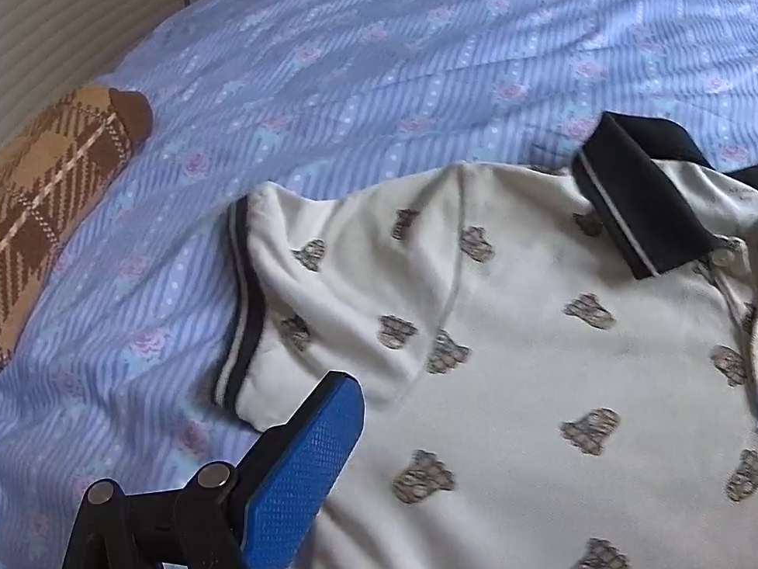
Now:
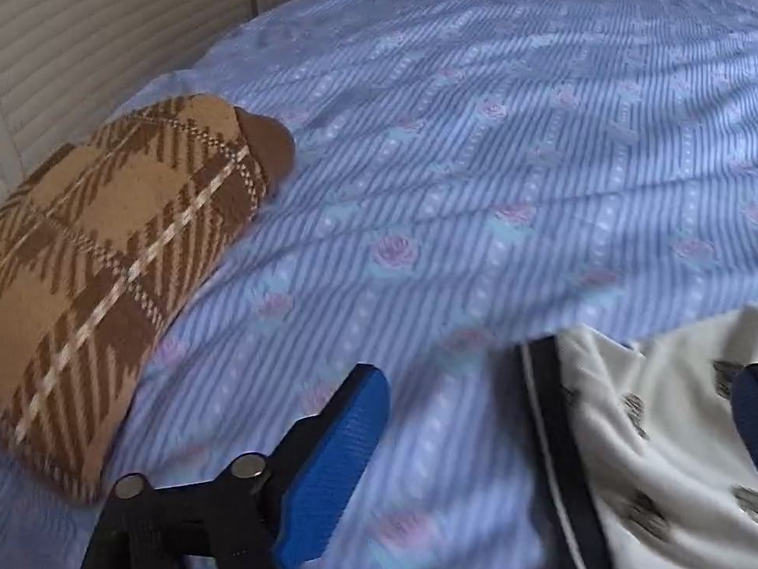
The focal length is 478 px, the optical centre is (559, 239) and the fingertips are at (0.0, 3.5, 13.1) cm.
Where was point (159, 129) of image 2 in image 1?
[60, 113]
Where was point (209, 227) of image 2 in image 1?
[85, 170]
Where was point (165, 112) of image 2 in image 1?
[65, 101]
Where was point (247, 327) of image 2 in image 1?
[104, 232]
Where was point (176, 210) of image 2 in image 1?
[64, 162]
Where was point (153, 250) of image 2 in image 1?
[48, 188]
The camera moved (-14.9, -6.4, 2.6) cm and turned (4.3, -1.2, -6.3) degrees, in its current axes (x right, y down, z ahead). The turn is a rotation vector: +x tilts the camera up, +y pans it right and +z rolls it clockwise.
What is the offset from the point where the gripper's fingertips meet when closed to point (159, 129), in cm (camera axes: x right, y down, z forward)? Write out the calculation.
Match in image 1: (60, 113)
Lens distortion: too large to triangulate
Estimated depth ≈ 19.5 cm
Right of the camera ≈ -22.7 cm
Down from the camera ≈ -6.2 cm
Offset = (right, down, depth) - fingertips = (-22.7, -6.2, 19.5) - (0.0, 3.5, 13.1) = (-22.7, -9.7, 6.4) cm
Is that point where the fingertips would close? no
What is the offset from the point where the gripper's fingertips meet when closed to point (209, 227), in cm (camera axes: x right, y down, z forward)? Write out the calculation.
Match in image 1: (85, 170)
Lens distortion: too large to triangulate
Estimated depth ≈ 19.5 cm
Right of the camera ≈ -17.8 cm
Down from the camera ≈ -0.6 cm
Offset = (right, down, depth) - fingertips = (-17.8, -0.6, 19.5) - (0.0, 3.5, 13.1) = (-17.8, -4.1, 6.4) cm
Is that point where the fingertips would close? no
